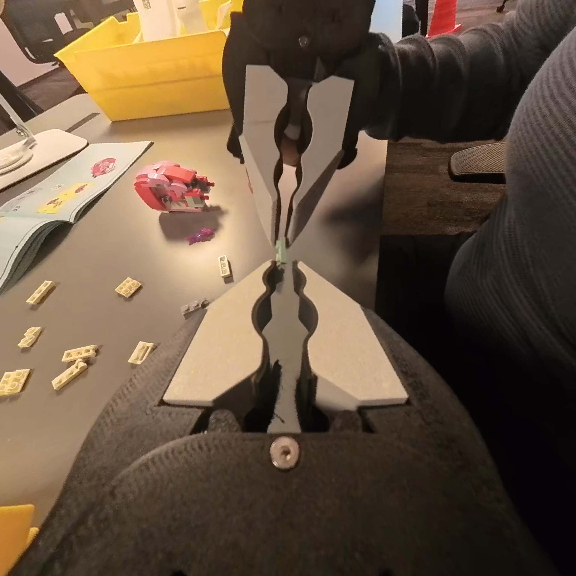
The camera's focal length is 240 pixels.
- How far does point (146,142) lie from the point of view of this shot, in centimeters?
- That's 39.0 centimeters.
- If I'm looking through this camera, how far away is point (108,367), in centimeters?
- The camera is 17.8 centimeters from point (108,367).
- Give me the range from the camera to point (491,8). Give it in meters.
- Approximately 2.859 meters.
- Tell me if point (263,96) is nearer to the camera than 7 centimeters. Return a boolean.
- false
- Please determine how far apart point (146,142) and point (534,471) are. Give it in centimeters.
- The distance is about 58.4 centimeters.
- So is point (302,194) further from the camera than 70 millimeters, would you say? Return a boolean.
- true
